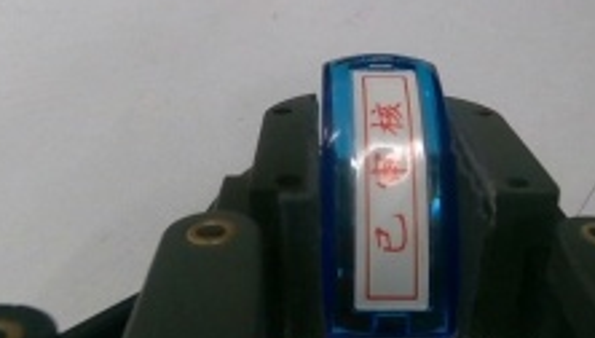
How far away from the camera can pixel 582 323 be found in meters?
0.066

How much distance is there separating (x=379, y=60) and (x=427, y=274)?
0.043 metres

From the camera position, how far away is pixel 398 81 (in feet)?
0.354

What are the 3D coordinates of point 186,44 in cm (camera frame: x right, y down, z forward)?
(-3.3, -3.7, 17.9)

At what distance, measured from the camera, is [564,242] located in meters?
0.075

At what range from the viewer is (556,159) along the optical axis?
6.22 inches

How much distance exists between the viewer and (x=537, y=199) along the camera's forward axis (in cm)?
8.1

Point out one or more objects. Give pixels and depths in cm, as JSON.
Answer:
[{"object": "blue stamp", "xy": [384, 205], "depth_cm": 9.7}]

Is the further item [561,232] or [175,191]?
[175,191]

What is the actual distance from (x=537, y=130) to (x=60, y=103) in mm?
136

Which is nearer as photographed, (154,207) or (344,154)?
(344,154)

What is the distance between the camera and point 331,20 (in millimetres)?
182

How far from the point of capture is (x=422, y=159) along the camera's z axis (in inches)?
3.87

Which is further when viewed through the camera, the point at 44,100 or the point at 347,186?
the point at 44,100

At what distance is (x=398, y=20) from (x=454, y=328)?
113 millimetres

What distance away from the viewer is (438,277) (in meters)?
0.095

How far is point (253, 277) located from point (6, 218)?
0.109 meters

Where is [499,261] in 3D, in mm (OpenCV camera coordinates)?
(30, 14, 85)
